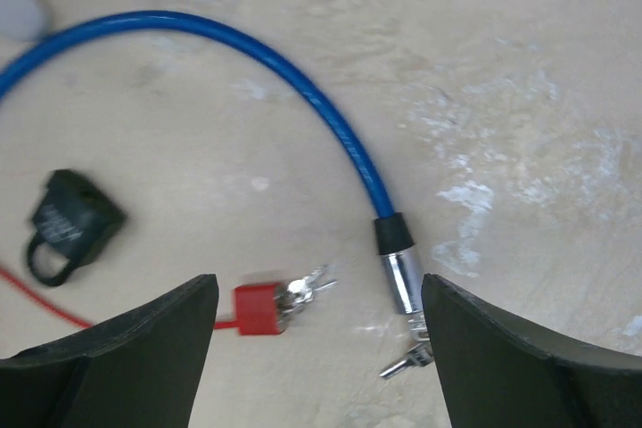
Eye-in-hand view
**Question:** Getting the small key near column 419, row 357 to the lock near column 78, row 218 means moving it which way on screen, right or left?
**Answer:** left

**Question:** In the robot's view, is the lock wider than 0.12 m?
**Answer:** no

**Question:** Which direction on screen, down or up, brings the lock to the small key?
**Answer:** down

